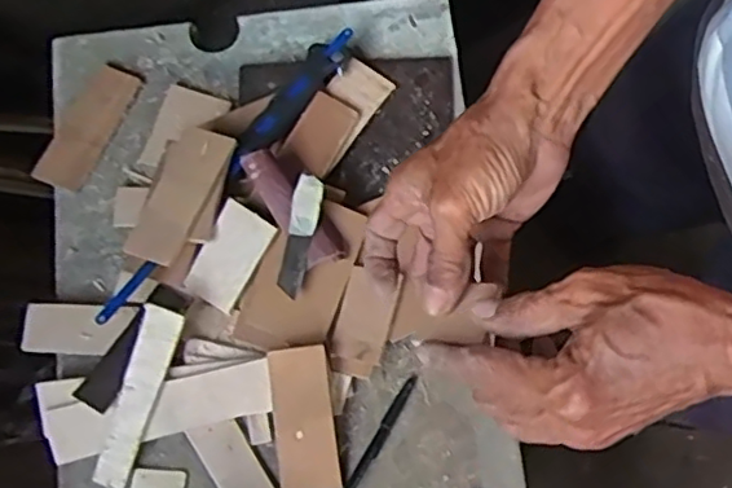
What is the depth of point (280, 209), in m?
0.547
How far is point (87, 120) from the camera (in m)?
0.597
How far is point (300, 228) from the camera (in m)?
0.542
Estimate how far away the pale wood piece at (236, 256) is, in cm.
55.9
